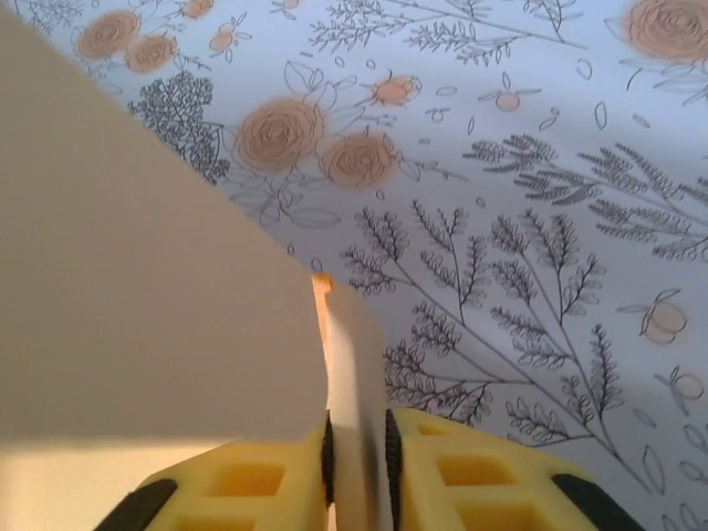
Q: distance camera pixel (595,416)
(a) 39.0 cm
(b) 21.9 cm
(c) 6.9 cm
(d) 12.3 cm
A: (d) 12.3 cm
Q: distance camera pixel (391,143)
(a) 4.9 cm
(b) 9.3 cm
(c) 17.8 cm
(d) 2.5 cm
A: (c) 17.8 cm
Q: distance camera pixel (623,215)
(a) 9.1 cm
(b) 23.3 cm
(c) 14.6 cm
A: (c) 14.6 cm
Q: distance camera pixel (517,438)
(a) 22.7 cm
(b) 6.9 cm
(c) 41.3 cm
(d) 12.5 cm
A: (d) 12.5 cm
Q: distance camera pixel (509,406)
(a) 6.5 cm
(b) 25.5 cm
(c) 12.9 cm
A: (c) 12.9 cm
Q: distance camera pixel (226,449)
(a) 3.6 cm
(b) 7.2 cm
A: (b) 7.2 cm
